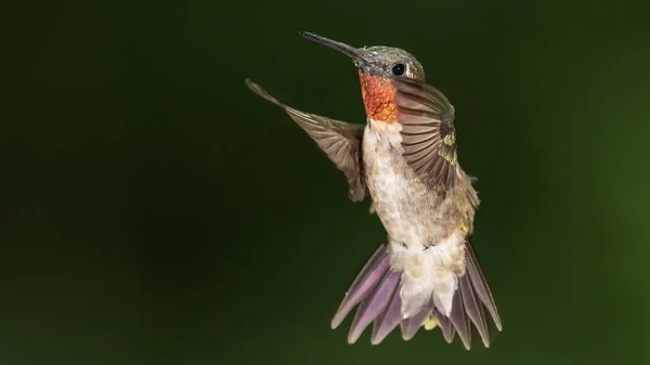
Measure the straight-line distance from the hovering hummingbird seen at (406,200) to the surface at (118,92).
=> 16.8 cm
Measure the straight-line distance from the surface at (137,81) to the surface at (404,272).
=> 14.0 cm
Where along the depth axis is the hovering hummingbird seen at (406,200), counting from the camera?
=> 27.3 cm
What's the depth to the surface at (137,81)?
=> 40.8 cm
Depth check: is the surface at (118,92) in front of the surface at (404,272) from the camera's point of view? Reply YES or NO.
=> NO
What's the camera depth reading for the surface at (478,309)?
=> 31.4 cm
